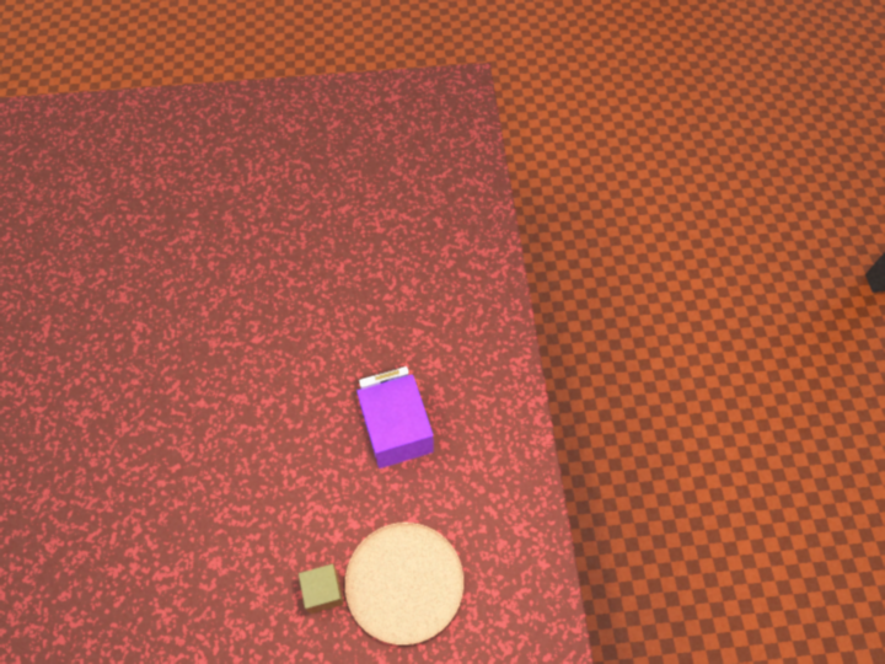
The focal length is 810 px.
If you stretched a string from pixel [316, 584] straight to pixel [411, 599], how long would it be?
128 mm
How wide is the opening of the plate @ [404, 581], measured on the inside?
155 mm
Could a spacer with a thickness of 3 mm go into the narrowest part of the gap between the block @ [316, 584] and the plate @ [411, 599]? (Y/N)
Y
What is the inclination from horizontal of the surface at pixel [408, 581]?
0°
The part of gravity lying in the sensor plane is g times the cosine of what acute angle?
62°
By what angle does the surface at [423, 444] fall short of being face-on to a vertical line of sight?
89°
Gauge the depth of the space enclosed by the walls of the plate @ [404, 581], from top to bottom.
11 mm
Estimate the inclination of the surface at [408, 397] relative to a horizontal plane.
0°
